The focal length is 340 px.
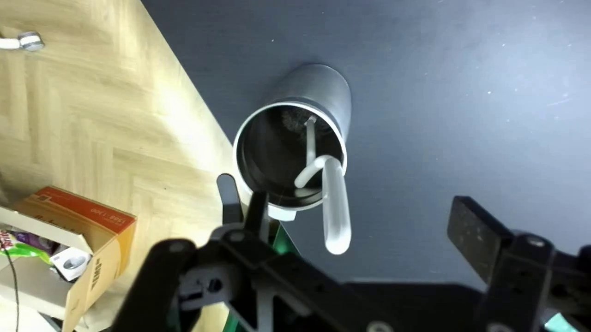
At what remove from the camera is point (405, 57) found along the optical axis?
0.425 m

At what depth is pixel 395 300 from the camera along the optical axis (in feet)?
0.292

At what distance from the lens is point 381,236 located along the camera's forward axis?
0.531 meters

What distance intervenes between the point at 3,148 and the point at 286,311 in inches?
73.03

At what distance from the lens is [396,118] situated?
17.95 inches

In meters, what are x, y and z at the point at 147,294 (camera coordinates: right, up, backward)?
(-0.038, -0.033, -0.087)

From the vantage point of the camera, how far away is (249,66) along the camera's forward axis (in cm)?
45.6

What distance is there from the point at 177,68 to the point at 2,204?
44.54 inches

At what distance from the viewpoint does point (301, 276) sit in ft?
0.290

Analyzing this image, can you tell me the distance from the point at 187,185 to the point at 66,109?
0.555 metres

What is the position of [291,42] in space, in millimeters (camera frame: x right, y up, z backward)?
(-8, 163, -438)

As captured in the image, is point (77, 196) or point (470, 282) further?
point (77, 196)

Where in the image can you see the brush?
(336, 203)

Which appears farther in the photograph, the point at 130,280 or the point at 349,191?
the point at 130,280

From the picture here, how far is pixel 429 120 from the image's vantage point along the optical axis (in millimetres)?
450

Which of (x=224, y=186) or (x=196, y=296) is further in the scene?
(x=224, y=186)

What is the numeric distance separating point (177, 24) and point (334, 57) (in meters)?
0.213

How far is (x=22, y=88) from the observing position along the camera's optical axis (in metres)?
1.342
